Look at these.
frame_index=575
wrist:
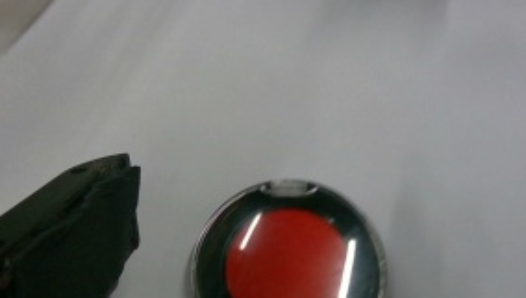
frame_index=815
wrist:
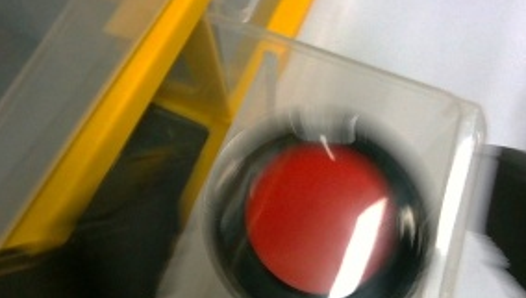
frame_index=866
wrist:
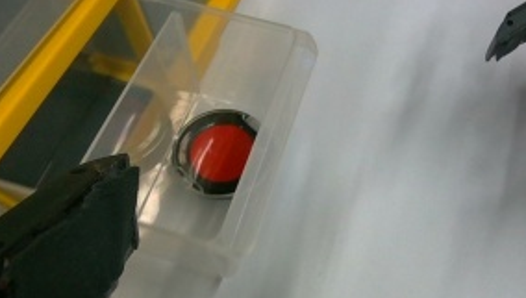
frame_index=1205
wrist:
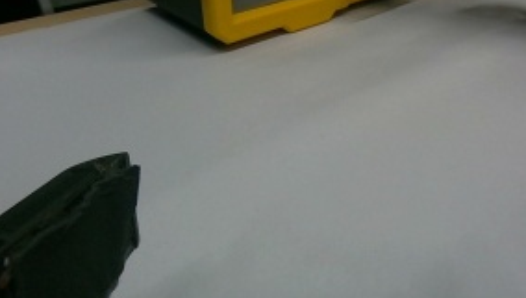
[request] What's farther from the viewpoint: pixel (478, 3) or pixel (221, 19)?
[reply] That's pixel (478, 3).
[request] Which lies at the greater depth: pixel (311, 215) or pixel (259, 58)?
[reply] That's pixel (259, 58).
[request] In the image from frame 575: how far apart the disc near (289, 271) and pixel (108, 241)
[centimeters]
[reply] It comes to 6.2 centimetres.
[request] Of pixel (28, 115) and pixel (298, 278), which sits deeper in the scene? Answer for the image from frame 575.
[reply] I'd go with pixel (28, 115).
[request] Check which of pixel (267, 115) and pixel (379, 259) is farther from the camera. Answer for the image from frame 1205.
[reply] My answer is pixel (267, 115).
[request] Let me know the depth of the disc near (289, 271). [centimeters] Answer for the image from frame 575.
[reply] I'd say 12.5 centimetres.
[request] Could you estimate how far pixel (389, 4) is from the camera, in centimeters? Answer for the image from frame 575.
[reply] Pixel (389, 4) sits about 21.3 centimetres away.
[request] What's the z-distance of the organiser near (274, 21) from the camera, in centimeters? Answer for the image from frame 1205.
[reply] Looks like 33.9 centimetres.
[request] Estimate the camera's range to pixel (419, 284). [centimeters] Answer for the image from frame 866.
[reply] 23.9 centimetres.
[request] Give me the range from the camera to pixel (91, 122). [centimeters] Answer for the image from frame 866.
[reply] Roughly 23.8 centimetres.
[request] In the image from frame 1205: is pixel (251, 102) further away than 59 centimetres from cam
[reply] No.
